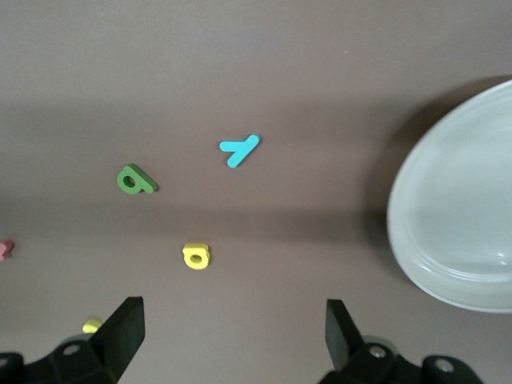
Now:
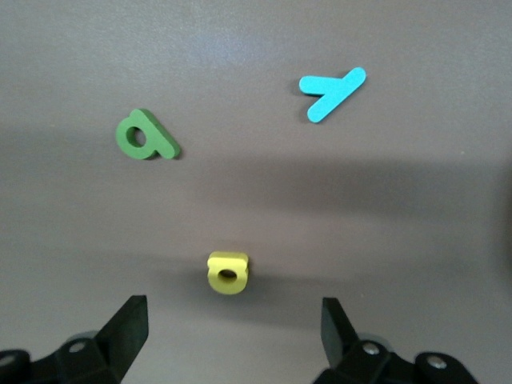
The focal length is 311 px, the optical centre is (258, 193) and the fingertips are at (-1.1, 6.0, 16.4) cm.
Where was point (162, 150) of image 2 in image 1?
[146, 188]
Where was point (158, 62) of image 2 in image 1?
[136, 135]
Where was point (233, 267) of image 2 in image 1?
[198, 253]
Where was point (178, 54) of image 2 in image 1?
[148, 130]
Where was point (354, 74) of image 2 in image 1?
[251, 139]
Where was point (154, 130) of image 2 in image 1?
[139, 177]
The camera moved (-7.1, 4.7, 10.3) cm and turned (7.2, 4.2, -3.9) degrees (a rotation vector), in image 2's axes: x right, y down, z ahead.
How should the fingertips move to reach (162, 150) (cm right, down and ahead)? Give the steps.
Same point in image 1: (146, 188)
Lens distortion: small
Without the rotation = (146, 188) rotated by (-7.2, -4.2, 3.9) degrees = (118, 219)
Disparity in y = 219 - 150 = 69 px
Pixels from centre = 219 - 193 = 26 px
Depth = (focal length * move down - pixels from centre * move ahead) / disparity = (311 * 4.7 - 26 * 10.3) / 69 = (1461.7 - 267.8) / 69 = 1193.9 / 69 = 17.3 cm
Right of the camera = (x - centre x) * depth / focal length = (162 - 258) * 17.3 / 311 = -5.3 cm
Down from the camera = (y - centre y) * depth / focal length = (150 - 193) * 17.3 / 311 = -2.4 cm
Offset = (right, down, depth) - fingertips = (-5.3, -2.4, 17.3) - (-1.1, 6.0, 16.4) = (-4.2, -8.4, 0.9) cm
Between the fingers? no
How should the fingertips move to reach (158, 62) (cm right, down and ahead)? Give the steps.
Same point in image 1: (136, 135)
Lens distortion: small
Without the rotation = (136, 135) rotated by (-7.2, -4.2, 3.9) degrees = (114, 165)
Disparity in y = 165 - 62 = 103 px
Pixels from centre = 165 - 193 = -28 px
Depth = (focal length * move down - pixels from centre * move ahead) / disparity = (311 * 4.7 - (-28) * 10.3) / 103 = (1461.7 - (-288.4)) / 103 = 1750.1 / 103 = 17.0 cm
Right of the camera = (x - centre x) * depth / focal length = (158 - 258) * 17.0 / 311 = -5.5 cm
Down from the camera = (y - centre y) * depth / focal length = (62 - 193) * 17.0 / 311 = -7.2 cm
Offset = (right, down, depth) - fingertips = (-5.5, -7.2, 17.0) - (-1.1, 6.0, 16.4) = (-4.4, -13.2, 0.6) cm
Between the fingers? no
